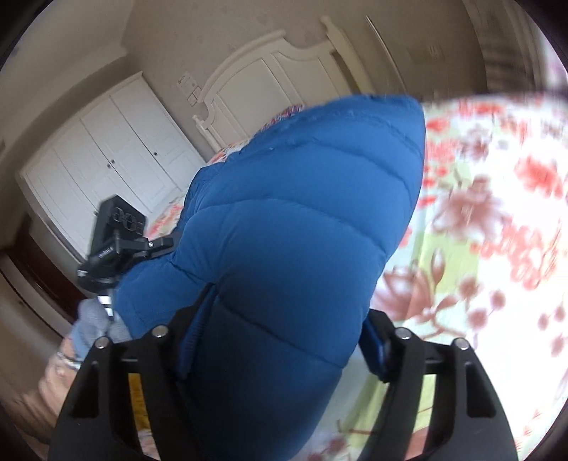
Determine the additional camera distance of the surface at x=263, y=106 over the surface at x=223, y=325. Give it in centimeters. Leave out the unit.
122.1
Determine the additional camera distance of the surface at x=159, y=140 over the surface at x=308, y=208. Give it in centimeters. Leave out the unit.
175.0
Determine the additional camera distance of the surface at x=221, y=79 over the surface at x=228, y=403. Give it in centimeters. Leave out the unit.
117.3
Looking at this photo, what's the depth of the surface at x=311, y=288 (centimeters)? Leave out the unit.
8.8
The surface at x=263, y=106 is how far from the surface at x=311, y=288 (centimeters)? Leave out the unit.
152.1
